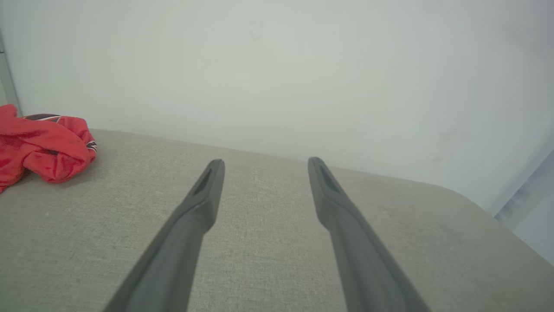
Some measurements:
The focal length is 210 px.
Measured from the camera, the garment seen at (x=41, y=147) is 26.6 centimetres away.
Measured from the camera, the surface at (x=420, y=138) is 73.2 centimetres away.
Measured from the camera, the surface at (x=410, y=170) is 78.9 centimetres away.
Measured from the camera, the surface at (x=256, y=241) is 27.2 centimetres away.
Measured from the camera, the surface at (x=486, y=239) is 39.9 centimetres away.
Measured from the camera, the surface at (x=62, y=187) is 27.8 centimetres away.
